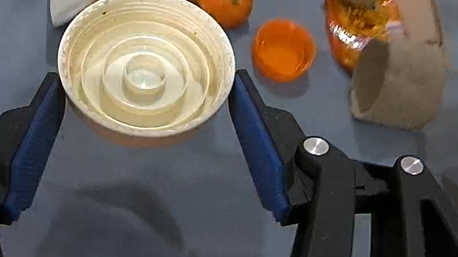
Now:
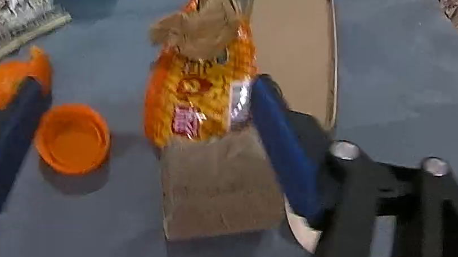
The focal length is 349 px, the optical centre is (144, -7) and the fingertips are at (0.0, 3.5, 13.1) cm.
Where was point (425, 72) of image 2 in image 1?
out of view
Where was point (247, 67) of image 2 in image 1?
[394, 14]
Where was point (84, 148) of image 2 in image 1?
[291, 59]
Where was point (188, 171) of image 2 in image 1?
[402, 56]
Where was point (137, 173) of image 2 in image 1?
[332, 85]
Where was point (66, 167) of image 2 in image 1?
[276, 74]
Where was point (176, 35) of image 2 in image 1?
out of view
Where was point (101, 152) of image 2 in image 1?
[305, 64]
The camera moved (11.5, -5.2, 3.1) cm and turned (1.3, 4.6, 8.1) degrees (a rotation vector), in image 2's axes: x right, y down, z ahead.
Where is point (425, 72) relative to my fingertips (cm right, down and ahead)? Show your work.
In image 1: out of view, so can't triangulate
Depth ≈ 21.1 cm
Right of the camera ≈ 23.1 cm
Down from the camera ≈ 6.5 cm
From the fingertips = (right, down, depth) - fingertips = (23.1, 6.5, 21.1) - (0.0, 3.5, 13.1) = (23.1, 3.0, 8.0) cm
If I closed now, would that point be between the fingertips? no
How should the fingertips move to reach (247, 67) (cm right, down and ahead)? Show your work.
In image 1: (394, 14)
Lens distortion: too large to triangulate
Depth ≈ 20.5 cm
Right of the camera ≈ 6.4 cm
Down from the camera ≈ 4.6 cm
From the fingertips = (right, down, depth) - fingertips = (6.4, 4.6, 20.5) - (0.0, 3.5, 13.1) = (6.4, 1.1, 7.4) cm
If I closed now, would that point be between the fingertips? no
